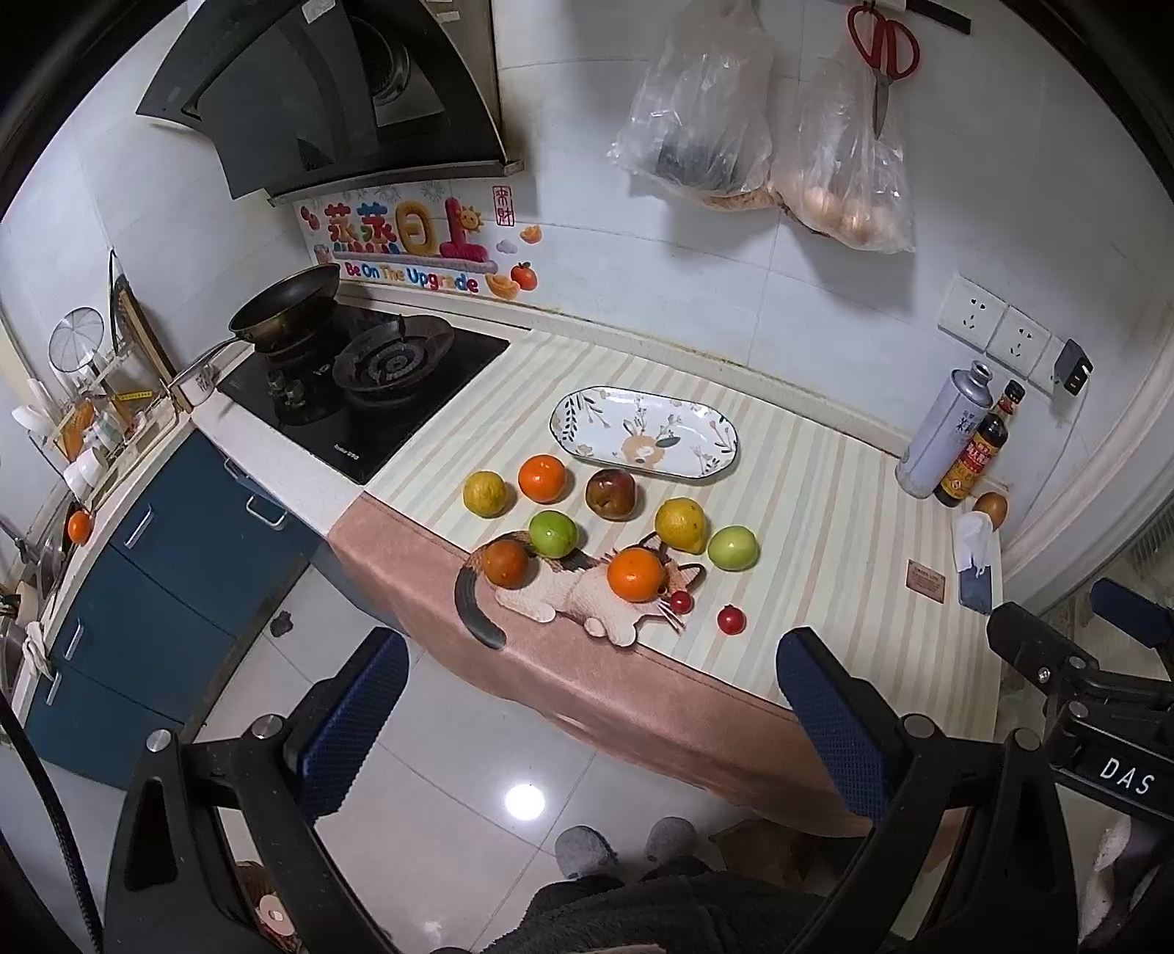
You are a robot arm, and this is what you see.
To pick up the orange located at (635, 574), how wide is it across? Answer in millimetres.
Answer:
64 mm
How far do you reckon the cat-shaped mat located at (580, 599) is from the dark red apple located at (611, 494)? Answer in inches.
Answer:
5 in
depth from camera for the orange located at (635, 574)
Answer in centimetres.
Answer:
50 cm
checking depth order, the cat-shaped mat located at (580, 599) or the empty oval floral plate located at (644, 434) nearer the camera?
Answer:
the cat-shaped mat
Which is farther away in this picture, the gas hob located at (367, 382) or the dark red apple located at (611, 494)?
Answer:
the gas hob
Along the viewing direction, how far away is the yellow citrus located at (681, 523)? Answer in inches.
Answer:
21 in
